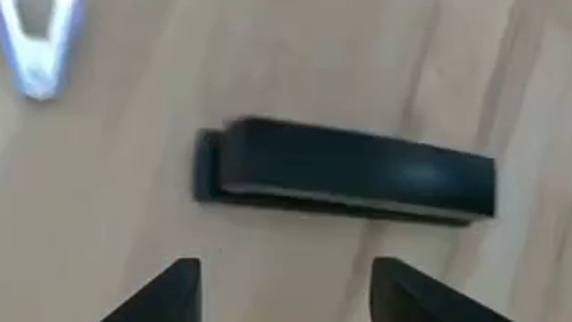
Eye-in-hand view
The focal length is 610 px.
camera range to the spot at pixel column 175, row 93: 31.1 cm.
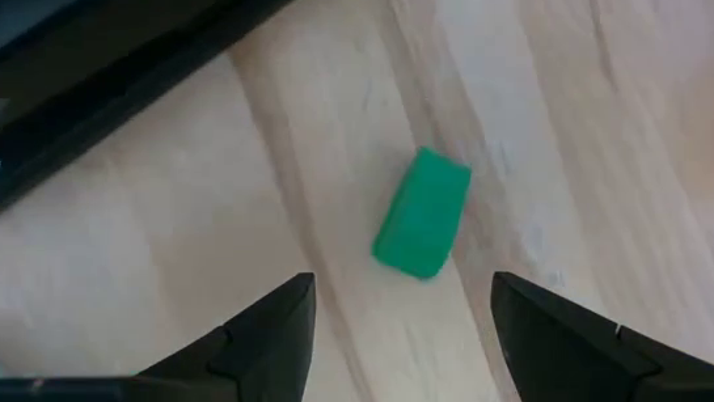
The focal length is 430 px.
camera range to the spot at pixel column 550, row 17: 14.2 cm.
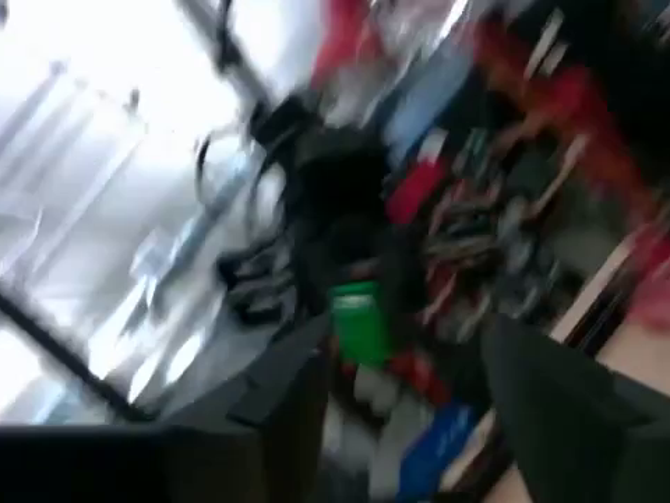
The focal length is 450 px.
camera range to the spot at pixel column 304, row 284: 28.1 cm.
